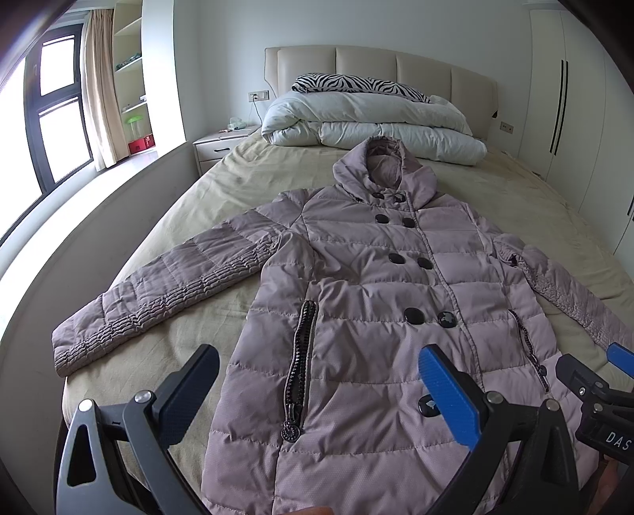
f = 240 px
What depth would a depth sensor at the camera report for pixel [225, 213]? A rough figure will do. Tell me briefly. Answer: 19 inches or so.
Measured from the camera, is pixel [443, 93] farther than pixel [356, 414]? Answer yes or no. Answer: Yes
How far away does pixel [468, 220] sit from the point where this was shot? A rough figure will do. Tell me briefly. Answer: I'd estimate 17 inches.
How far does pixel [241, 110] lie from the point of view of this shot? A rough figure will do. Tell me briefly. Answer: 62 inches or so.
